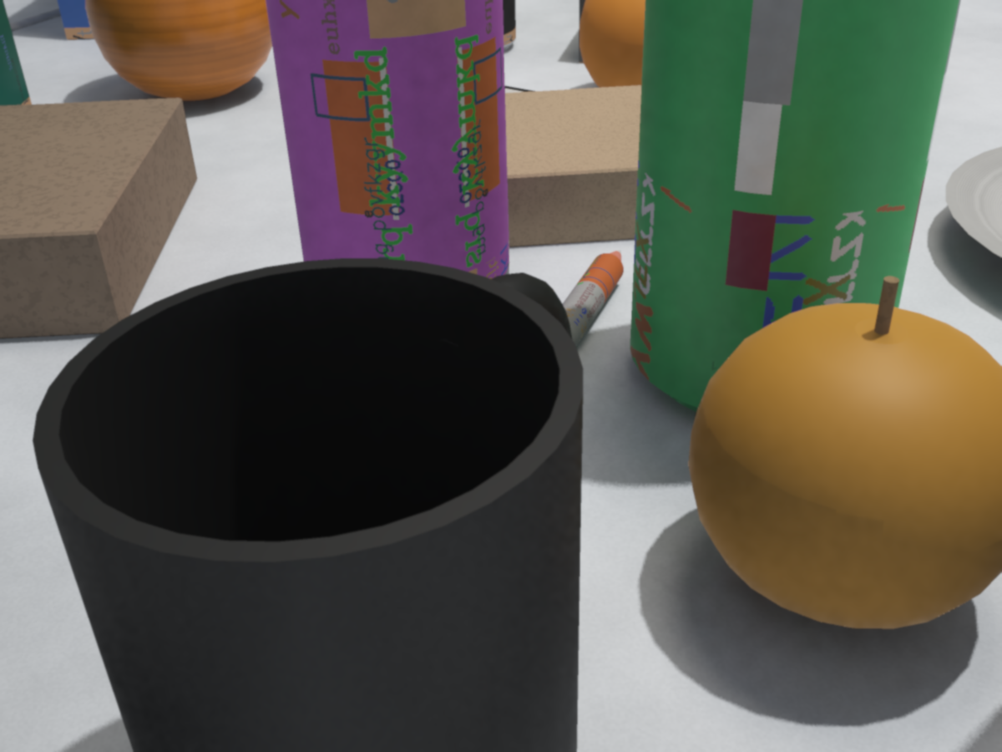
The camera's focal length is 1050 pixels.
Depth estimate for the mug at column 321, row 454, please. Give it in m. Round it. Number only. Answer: 0.18
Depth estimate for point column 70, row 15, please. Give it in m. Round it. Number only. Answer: 0.58
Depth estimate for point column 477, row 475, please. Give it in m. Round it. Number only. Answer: 0.17
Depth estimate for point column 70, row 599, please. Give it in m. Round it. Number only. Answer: 0.22
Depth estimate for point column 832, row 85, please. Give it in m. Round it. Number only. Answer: 0.21
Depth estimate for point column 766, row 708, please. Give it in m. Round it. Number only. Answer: 0.19
